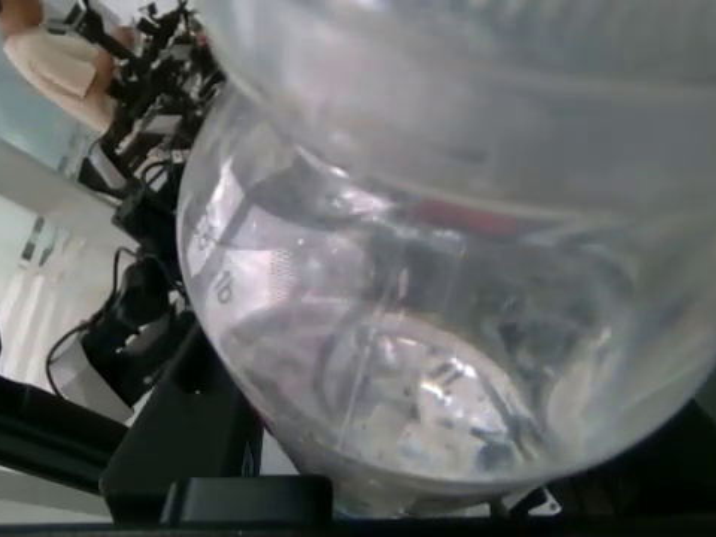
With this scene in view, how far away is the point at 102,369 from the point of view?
23.21 inches

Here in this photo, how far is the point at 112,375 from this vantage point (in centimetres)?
59.6

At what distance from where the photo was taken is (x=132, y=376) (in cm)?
60.1

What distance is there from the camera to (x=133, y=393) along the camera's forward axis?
1.970 feet

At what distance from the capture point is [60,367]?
58.4cm

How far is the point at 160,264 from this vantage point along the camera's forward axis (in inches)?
22.90
